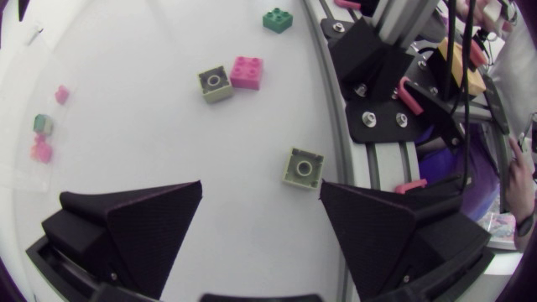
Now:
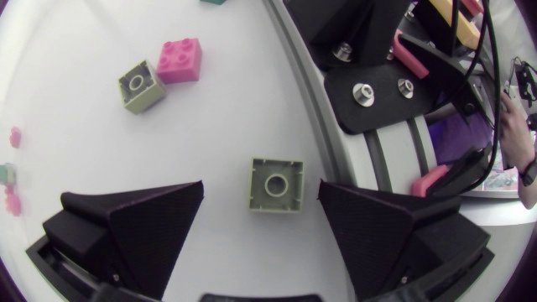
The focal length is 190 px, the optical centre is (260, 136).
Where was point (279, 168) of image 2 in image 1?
[307, 158]
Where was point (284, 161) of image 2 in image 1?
[312, 153]
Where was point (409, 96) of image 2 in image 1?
[403, 125]
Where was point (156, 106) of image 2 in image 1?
[224, 101]
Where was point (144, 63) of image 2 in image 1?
[222, 67]
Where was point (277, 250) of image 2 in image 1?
[293, 219]
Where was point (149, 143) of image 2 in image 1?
[215, 126]
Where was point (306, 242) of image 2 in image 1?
[315, 218]
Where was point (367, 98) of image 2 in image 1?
[370, 122]
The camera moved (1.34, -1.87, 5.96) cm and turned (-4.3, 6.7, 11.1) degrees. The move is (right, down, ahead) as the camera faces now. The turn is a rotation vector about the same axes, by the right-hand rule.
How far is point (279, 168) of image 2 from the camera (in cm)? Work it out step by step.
Same point in image 1: (307, 158)
Lens distortion: small
Without the rotation = (307, 158) rotated by (4.3, -6.7, -11.1) degrees = (286, 136)
Shift in y = 136 - 168 = -32 px
Pixels from centre = 136 - 136 = 0 px
Depth = (focal length * move down - pixels from centre * move ahead) / shift = (190 * (-1.87) - 0 * 5.96) / (-32) = (-355.3 - 0) / (-32) = -355.3 / (-32) = 11.1 cm
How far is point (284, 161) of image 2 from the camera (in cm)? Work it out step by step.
Same point in image 1: (312, 153)
Lens distortion: small
Without the rotation = (312, 153) rotated by (4.3, -6.7, -11.1) degrees = (290, 131)
Shift in y = 131 - 161 = -30 px
Pixels from centre = 131 - 136 = -5 px
Depth = (focal length * move down - pixels from centre * move ahead) / shift = (190 * (-1.87) - (-5) * 5.96) / (-30) = (-355.3 - (-29.8)) / (-30) = -325.5 / (-30) = 10.8 cm
